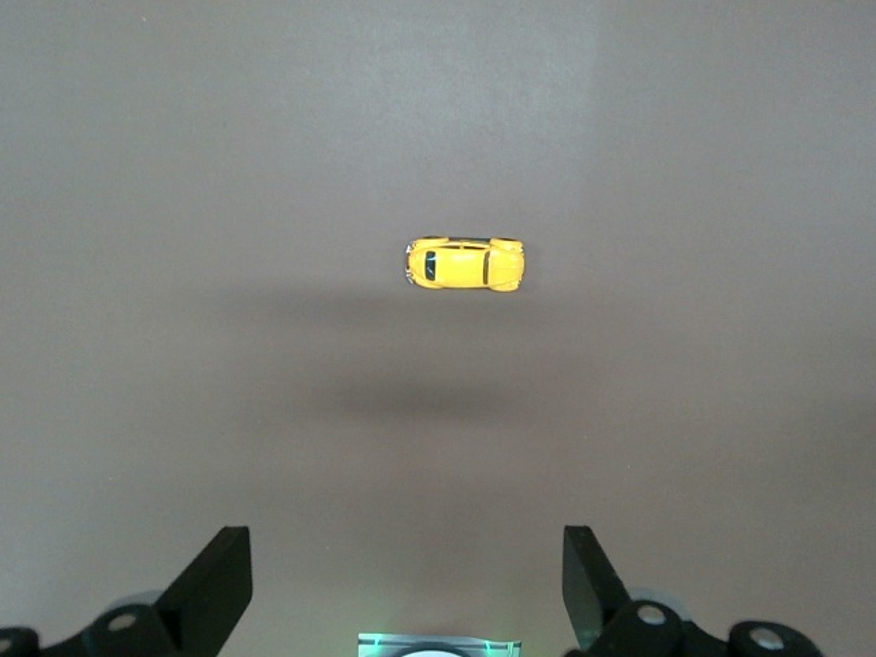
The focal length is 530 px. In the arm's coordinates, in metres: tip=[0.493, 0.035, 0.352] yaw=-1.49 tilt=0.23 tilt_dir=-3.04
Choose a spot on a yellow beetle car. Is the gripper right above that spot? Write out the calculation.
Yellow beetle car: pixel (440, 263)
Going straight down, the gripper lands at: (428, 286)
Offset right in the picture ≈ 0.012 m
Offset up in the picture ≈ 0.023 m
Picture right, in the arm's axes = (cos(yaw), sin(yaw)) = (cos(-1.49), sin(-1.49)) = (0.081, -0.997)
Picture up, in the arm's axes = (-sin(yaw), cos(yaw)) = (0.997, 0.081)
Move = offset right × picture right + offset up × picture up = 0.012 × (0.081, -0.997) + 0.023 × (0.997, 0.081) = (0.024, -0.010) m
Target = tip + move = (0.493, 0.035) + (0.024, -0.010) = (0.517, 0.025) m
Distance to move = √(0.024² + (-0.010)²) = 0.026 m
Lined up (within 0.02 m)? 0.026 ≥ 0.02, so no
